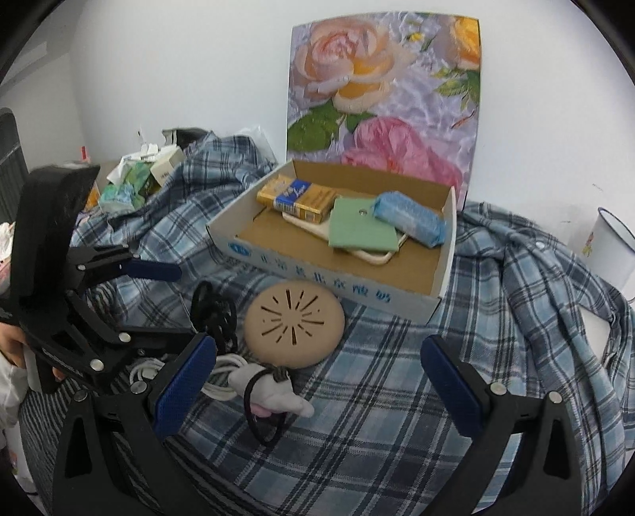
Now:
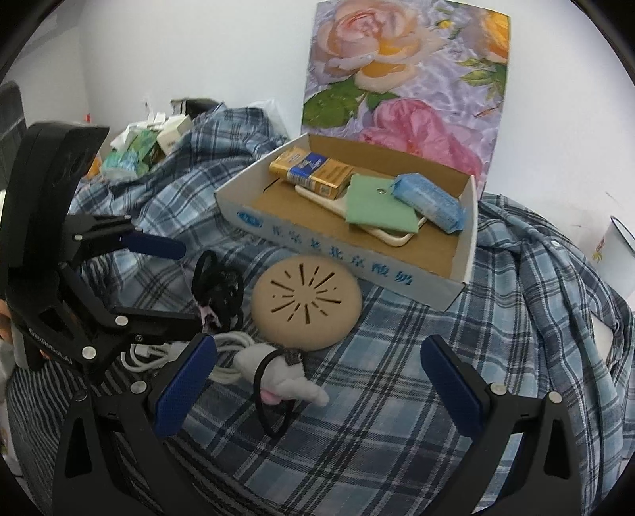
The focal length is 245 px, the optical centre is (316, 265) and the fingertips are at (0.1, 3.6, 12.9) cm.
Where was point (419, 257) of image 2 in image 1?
[399, 274]
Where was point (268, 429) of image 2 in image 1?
[260, 439]
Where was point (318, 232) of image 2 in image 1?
[301, 260]
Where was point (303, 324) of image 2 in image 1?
[290, 344]
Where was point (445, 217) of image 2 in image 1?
[425, 232]
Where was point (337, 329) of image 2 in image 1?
[322, 348]
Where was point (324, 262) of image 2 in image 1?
[308, 286]
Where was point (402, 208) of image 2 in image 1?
[383, 228]
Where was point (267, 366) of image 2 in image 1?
[256, 383]
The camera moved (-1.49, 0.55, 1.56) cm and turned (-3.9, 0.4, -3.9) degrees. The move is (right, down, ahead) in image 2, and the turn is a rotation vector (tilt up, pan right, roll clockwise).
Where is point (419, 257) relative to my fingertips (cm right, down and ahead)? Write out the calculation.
In image 1: (399, 274)
Lens distortion: too large to triangulate
Estimated depth ≈ 21.0 cm
Right of the camera ≈ 9.4 cm
Down from the camera ≈ -0.8 cm
From the fingertips = (right, down, depth) − fingertips = (9.4, -0.8, 21.0) − (0.1, 3.6, 12.9) = (9.3, -4.4, 8.1) cm
Would closing now pinch that exact spot? no
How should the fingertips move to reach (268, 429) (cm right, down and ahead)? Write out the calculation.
In image 1: (260, 439)
Lens distortion: too large to triangulate
Estimated depth ≈ 11.5 cm
Right of the camera ≈ -2.8 cm
Down from the camera ≈ 9.4 cm
From the fingertips = (right, down, depth) − fingertips = (-2.8, 9.4, 11.5) − (0.1, 3.6, 12.9) = (-2.9, 5.8, -1.4) cm
Would closing now pinch that exact spot? no
